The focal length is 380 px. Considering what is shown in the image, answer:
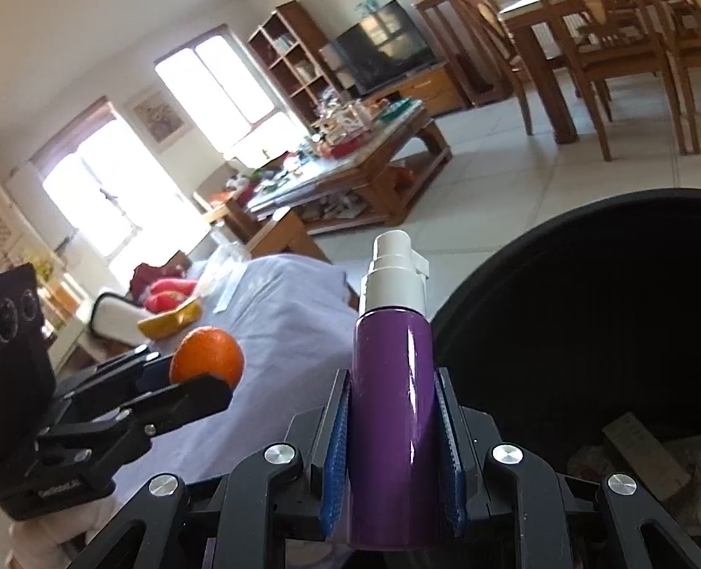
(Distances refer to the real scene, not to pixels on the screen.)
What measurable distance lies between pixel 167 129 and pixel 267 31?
1641mm

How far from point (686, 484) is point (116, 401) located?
0.460m

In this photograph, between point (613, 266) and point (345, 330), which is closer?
point (613, 266)

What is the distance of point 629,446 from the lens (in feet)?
0.918

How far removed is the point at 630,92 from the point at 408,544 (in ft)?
8.640

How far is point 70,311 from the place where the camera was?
5.429ft

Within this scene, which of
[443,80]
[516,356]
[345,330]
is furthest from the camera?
[443,80]

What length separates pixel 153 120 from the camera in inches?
135.18

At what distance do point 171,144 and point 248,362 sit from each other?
13.149ft

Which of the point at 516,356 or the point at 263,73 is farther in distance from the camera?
the point at 263,73

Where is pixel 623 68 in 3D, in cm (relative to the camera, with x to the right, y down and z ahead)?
(110.7, -92.3, 109.8)

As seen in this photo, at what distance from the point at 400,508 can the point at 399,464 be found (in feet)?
0.041

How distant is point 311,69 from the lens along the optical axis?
3953mm

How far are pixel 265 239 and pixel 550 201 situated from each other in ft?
3.877

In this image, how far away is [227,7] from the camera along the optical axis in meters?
3.811

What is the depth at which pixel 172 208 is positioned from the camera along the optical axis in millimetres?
3623

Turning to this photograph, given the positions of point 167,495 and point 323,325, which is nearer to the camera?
point 167,495

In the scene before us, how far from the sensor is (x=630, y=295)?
22.8 cm

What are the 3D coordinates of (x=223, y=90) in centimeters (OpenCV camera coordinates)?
(-153.6, -227.6, 392.1)

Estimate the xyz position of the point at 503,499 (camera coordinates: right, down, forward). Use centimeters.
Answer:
(3.2, 4.6, 6.8)

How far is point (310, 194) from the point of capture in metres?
2.352

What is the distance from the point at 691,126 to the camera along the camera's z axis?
1.000 m

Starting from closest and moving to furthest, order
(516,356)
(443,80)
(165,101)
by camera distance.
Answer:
(516,356), (443,80), (165,101)
